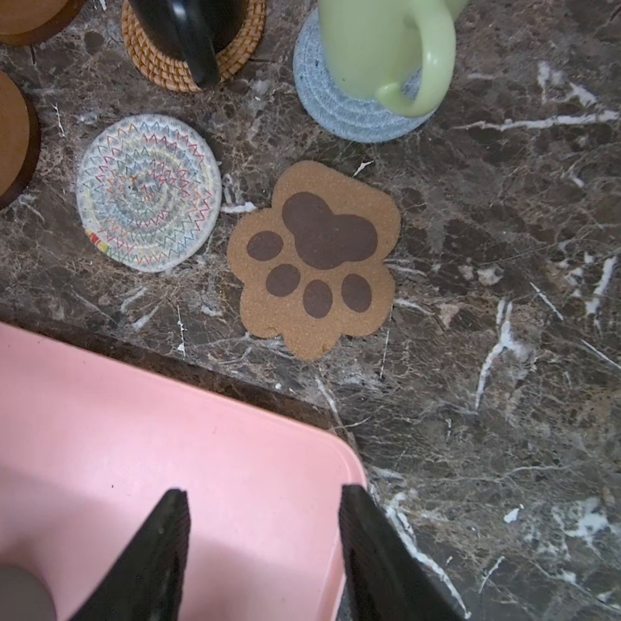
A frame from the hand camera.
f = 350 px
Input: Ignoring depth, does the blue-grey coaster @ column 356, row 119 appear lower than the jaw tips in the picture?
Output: no
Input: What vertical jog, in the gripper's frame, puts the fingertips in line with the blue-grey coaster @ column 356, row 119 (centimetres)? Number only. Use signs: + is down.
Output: -8.8
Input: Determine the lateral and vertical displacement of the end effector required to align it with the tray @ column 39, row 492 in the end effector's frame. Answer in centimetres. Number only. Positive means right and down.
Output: -16.0, 13.6
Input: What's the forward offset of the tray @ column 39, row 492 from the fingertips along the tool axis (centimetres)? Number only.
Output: 10.8
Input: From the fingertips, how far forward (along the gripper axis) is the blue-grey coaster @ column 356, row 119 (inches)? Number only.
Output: 8.1
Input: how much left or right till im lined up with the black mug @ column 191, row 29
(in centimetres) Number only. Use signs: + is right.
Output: -3.6
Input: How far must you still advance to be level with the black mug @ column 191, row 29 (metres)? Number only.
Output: 0.161
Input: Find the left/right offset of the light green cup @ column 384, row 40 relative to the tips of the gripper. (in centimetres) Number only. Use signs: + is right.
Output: 6.3
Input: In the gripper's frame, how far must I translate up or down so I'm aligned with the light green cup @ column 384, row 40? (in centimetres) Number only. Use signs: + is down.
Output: -12.2
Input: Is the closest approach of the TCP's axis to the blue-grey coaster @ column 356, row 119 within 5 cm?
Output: no
